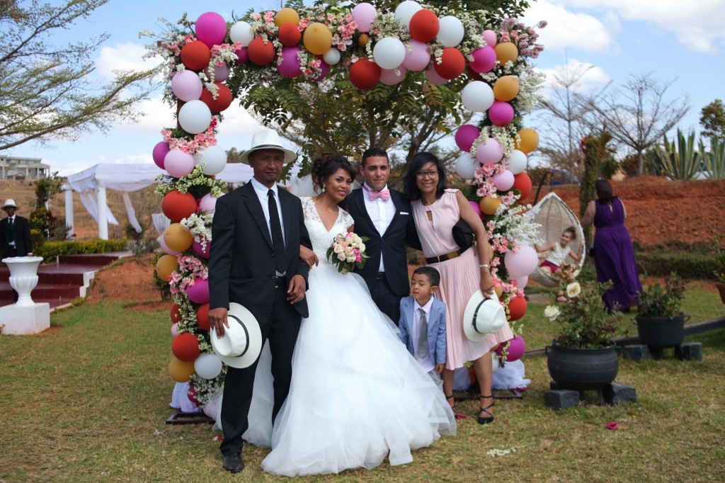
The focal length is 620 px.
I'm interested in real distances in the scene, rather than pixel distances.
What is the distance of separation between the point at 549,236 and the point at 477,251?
297 inches

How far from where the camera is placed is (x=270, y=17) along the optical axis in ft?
19.4

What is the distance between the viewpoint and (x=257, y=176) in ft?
15.5

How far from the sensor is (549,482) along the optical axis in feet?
13.2

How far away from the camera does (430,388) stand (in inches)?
193

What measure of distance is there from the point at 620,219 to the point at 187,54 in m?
6.74

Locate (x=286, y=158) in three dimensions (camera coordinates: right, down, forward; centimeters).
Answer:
(-61, -66, 499)

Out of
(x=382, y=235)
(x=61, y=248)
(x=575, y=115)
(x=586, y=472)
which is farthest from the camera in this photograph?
(x=575, y=115)

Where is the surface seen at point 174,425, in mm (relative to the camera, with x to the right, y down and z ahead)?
(-1688, 1656, 5578)

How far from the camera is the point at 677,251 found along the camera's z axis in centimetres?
1561

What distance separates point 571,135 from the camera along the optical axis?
858 inches

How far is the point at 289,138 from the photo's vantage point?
507 inches

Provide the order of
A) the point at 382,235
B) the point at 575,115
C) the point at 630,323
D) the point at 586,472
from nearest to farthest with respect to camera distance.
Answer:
the point at 586,472 < the point at 382,235 < the point at 630,323 < the point at 575,115

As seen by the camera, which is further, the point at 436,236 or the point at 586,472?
the point at 436,236

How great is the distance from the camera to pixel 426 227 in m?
5.54

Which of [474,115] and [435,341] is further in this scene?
[474,115]

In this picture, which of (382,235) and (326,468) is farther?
(382,235)

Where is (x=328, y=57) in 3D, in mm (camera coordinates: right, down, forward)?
(-332, -1819, 6125)

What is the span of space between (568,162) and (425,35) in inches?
711

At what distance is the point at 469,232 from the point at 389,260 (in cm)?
75

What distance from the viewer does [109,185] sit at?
19500 millimetres

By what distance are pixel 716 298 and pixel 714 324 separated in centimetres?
403

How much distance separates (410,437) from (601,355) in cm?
202
